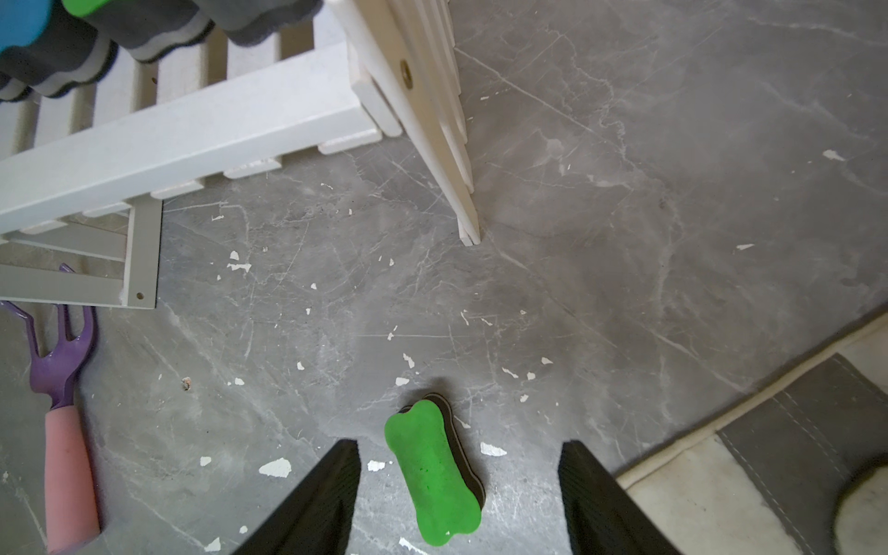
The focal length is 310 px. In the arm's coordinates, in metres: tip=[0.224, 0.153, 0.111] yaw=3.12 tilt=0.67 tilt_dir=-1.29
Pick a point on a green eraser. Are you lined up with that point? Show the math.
Green eraser: pixel (421, 432)
Spot straight below the gripper: (493, 395)
Offset right in the image ~ -0.042 m
Offset up in the image ~ -0.019 m
Image right, in the arm's axes = (cos(yaw), sin(yaw)) = (cos(3.12), sin(3.12)) = (-1.000, 0.022)
Image up, in the arm's axes = (-sin(yaw), cos(yaw)) = (-0.022, -1.000)
Move = offset right * image right + offset up * image up = -0.042 * (-1.000, 0.022) + (-0.019) * (-0.022, -1.000) = (0.042, 0.018) m
Goal = tip + move = (0.224, 0.153) + (0.042, 0.018) = (0.266, 0.171) m
Length of the move = sqrt(0.042**2 + 0.018**2) = 0.046 m
Lined up (within 0.02 m)? 0.046 >= 0.02, so no
